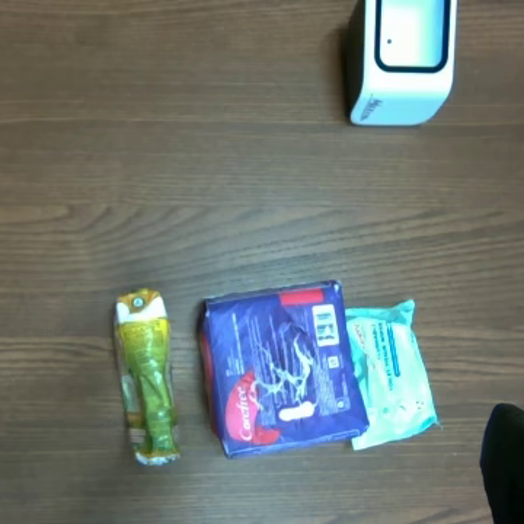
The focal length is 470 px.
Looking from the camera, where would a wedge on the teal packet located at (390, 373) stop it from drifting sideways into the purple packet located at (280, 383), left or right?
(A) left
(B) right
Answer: (A) left
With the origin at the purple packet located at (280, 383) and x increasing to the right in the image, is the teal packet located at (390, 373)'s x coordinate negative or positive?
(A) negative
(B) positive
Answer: (B) positive
